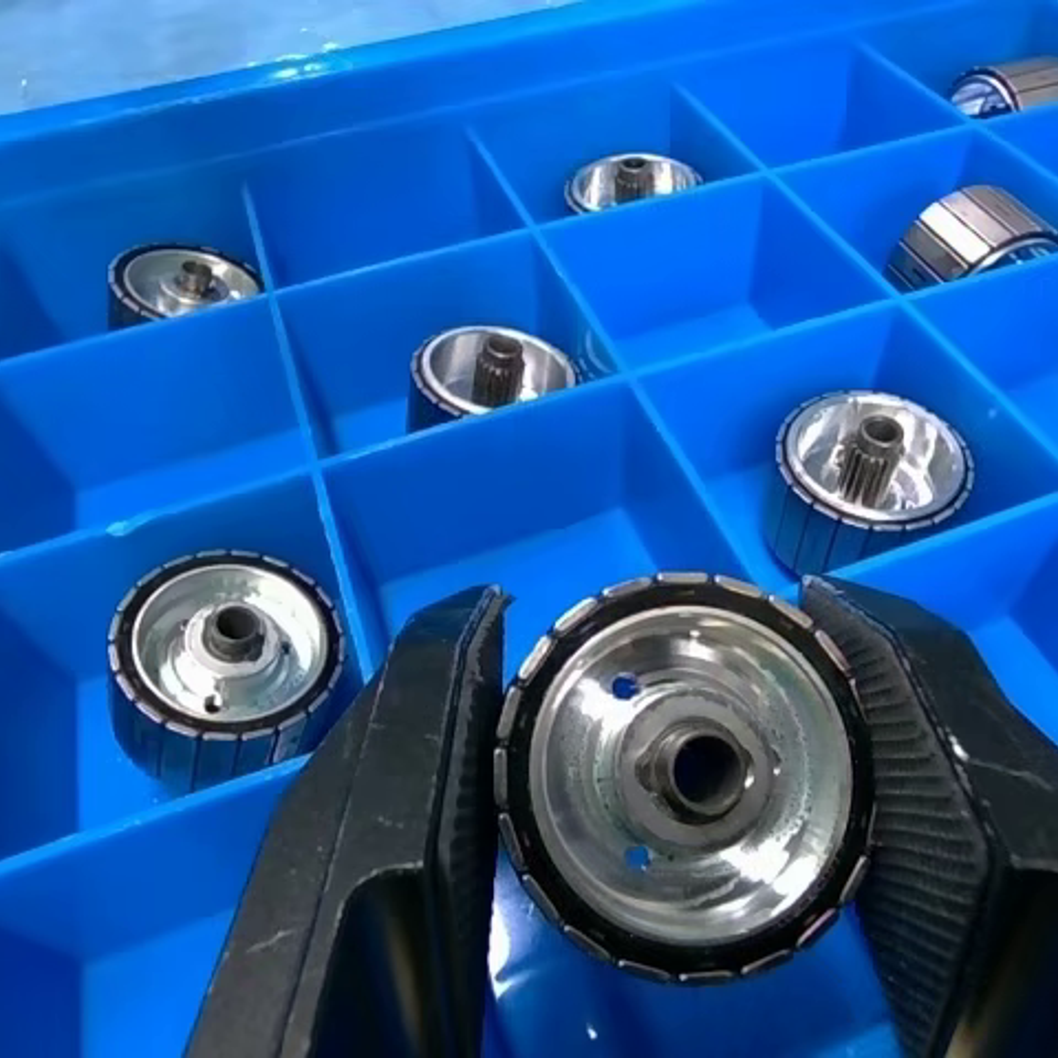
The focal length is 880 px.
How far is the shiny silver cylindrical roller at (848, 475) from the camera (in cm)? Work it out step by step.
Physical size ≈ 3.4 cm
Endpoints: (766, 507), (957, 433)
Apparent size = sqrt((957 - 766)^2 + (507 - 433)^2) = 205 px
Depth = focal length * physical size / apparent size = 880 * 3.4 / 205 = 14.6 cm
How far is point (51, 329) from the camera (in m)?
0.182
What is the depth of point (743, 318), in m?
0.199
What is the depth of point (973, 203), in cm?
17.7
